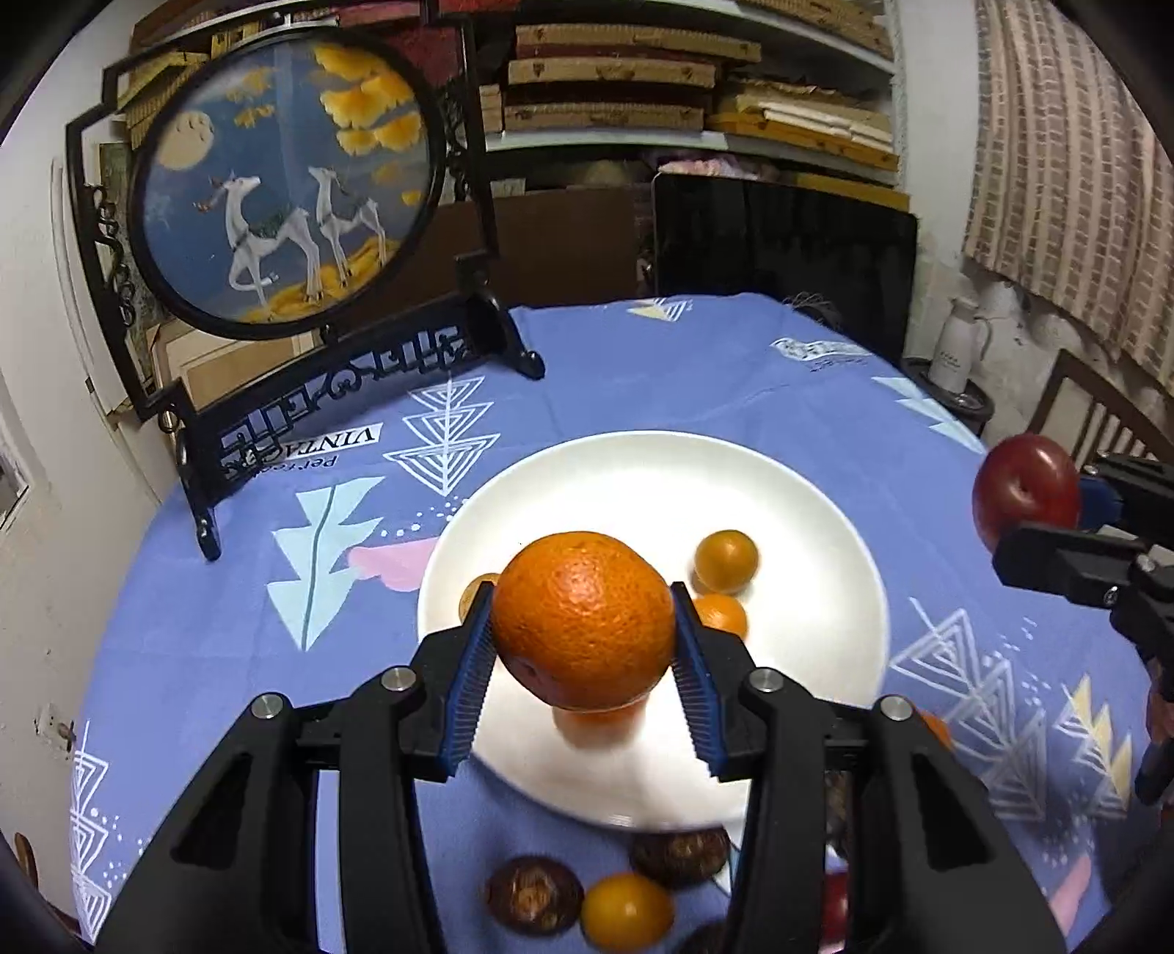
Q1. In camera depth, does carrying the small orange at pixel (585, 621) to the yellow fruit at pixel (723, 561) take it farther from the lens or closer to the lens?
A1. farther

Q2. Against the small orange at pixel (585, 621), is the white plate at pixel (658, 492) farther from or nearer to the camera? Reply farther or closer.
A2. farther

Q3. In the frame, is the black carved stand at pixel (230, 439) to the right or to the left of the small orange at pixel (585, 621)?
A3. left

